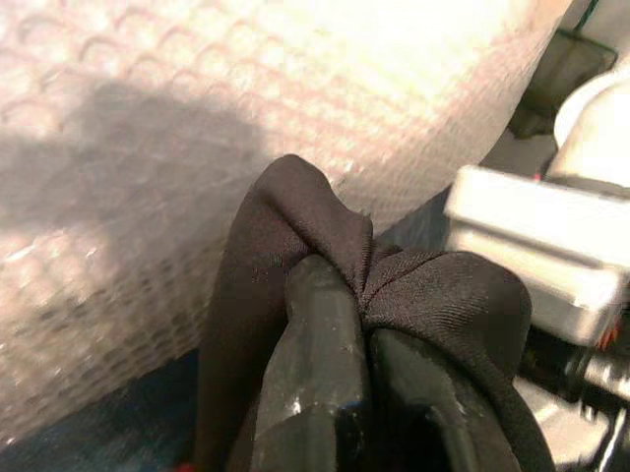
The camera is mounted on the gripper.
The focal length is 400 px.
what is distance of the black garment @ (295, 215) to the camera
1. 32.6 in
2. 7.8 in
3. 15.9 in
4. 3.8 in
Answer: 4. 3.8 in
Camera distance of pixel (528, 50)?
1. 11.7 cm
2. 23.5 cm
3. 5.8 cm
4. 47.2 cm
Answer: 2. 23.5 cm
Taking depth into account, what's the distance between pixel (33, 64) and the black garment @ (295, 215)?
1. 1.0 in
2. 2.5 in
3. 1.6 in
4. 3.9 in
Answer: 2. 2.5 in
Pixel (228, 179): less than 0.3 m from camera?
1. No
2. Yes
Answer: 2. Yes
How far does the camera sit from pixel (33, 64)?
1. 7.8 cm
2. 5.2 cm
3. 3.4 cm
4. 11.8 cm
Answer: 1. 7.8 cm
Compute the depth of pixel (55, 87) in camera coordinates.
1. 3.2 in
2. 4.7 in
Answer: 1. 3.2 in
